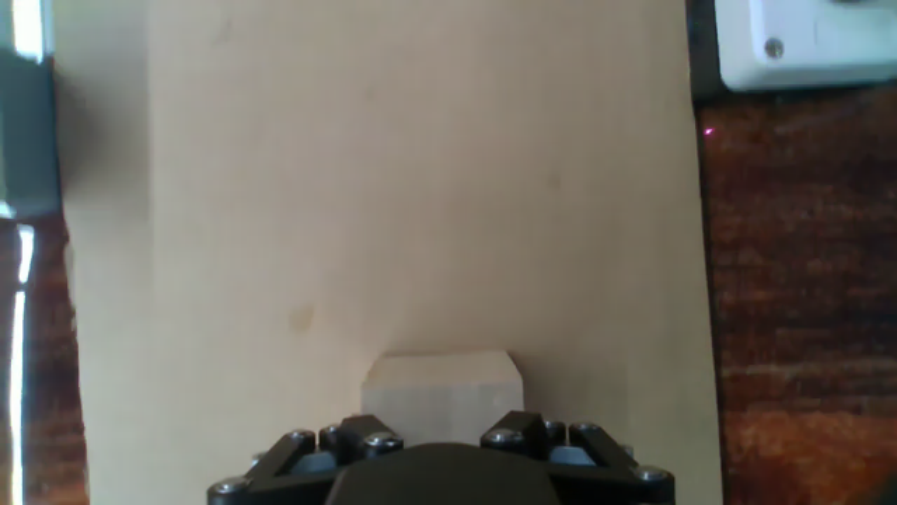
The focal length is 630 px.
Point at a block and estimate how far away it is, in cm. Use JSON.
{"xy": [440, 397], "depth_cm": 19.7}
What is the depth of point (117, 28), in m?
0.283
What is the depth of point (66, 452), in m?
0.289
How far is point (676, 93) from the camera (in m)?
0.294
